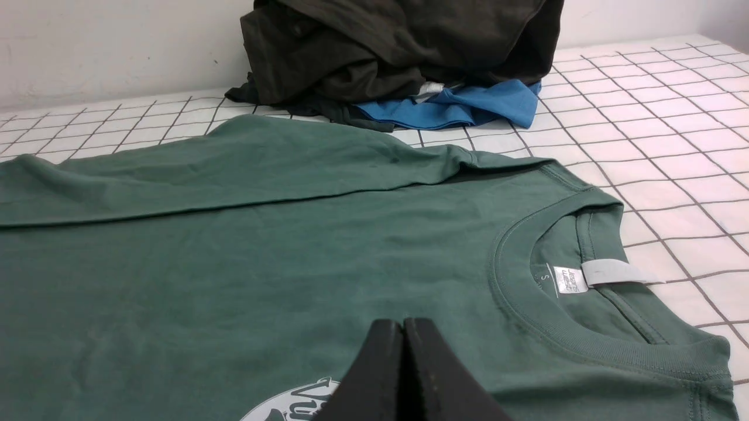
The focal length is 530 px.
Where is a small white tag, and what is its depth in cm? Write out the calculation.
Position in the image: (570, 279)
Opposite edges: (555, 279), (584, 279)
Size in the image = 584 − 555 = 29 px
Real size ≈ 1.8 cm
Depth = focal length × real size ÷ size in the image = 530 × 1.8 ÷ 29 = 32.9 cm
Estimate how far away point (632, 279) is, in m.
0.332
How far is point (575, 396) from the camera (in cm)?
26.7
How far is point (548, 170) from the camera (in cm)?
47.1
